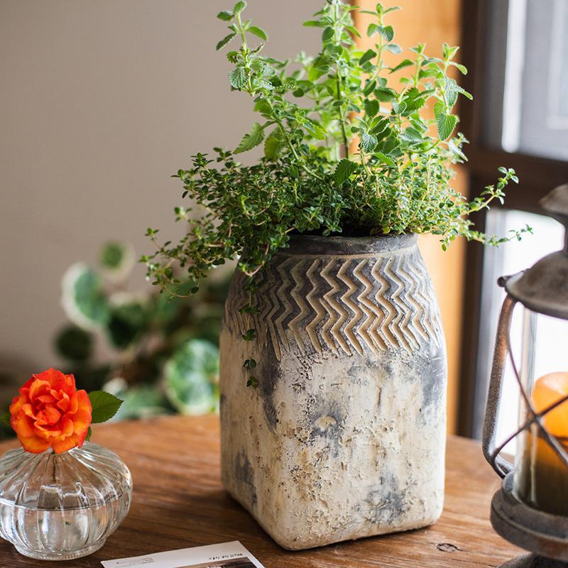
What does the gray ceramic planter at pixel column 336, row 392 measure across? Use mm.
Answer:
It measures about 169 mm.
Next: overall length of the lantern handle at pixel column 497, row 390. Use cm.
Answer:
around 13.5 cm
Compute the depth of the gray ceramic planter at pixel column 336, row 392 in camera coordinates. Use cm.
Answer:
Estimated at 100.9 cm.
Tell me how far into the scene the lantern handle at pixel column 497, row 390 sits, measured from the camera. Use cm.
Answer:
Estimated at 97.5 cm.
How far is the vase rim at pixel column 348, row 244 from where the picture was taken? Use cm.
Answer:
It's roughly 100.8 cm from the lens.
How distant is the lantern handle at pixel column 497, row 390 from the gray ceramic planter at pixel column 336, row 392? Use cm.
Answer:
That's roughly 12.0 cm.
